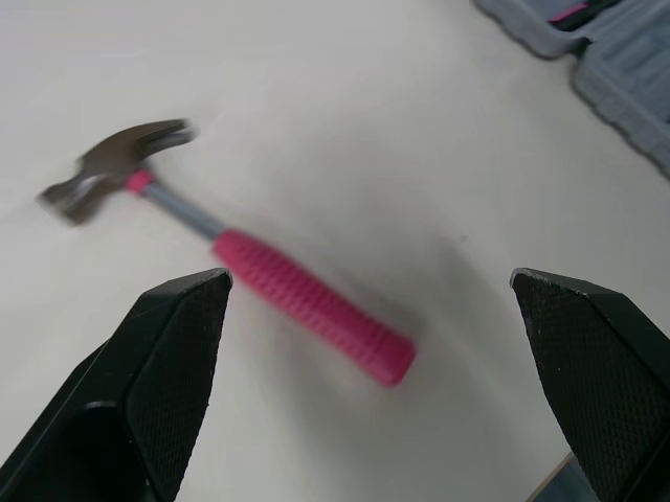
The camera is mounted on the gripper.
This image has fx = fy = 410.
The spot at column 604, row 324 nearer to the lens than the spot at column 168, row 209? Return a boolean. true
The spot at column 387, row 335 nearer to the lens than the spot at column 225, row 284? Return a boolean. false
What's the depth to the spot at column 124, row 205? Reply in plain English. Looks like 7.5 inches.
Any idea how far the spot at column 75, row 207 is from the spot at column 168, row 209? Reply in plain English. Looks like 1.5 inches.
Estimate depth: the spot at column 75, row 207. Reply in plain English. It's roughly 7.1 inches from the lens.
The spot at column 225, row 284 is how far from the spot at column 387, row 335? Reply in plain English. Looks like 3.7 inches.
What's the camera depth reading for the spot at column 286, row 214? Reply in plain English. About 7.8 inches.
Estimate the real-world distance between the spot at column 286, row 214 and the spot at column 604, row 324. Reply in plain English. Around 5.9 inches, point to point.
